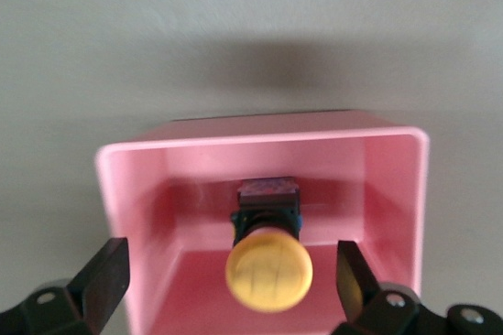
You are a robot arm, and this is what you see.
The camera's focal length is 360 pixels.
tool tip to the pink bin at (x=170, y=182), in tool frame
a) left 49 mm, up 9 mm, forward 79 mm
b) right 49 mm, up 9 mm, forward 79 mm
a
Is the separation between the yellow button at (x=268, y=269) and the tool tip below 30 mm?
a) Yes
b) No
a
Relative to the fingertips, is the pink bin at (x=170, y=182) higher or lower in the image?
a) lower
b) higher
b
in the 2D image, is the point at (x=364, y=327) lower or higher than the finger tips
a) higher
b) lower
b
